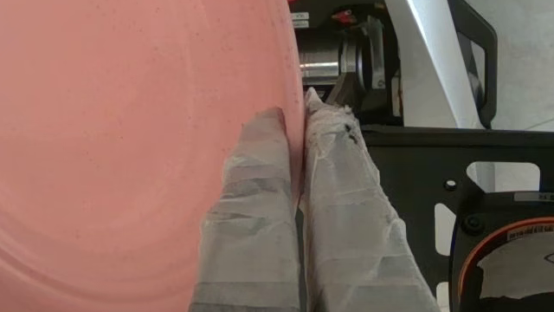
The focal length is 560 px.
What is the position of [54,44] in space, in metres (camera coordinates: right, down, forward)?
(-0.079, -0.039, 0.193)

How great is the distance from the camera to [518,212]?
0.271m

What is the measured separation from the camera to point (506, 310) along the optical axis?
0.227 meters

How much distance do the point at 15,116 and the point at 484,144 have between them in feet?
0.740

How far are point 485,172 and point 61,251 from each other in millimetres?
216

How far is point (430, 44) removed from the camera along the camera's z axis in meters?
0.768

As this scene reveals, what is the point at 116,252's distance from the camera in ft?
0.682

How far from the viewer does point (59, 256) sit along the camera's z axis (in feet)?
0.703

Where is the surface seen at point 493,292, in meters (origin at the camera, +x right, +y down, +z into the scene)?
(0.092, 0.058, 0.241)

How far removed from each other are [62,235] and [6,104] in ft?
0.180

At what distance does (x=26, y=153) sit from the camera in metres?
0.214

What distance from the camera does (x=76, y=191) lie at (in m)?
0.213

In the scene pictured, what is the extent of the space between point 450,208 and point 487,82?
2.043 feet

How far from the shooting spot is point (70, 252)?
214 millimetres

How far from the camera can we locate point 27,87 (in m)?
0.205

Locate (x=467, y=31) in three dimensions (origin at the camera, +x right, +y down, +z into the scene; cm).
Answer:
(27.9, -18.2, 82.8)
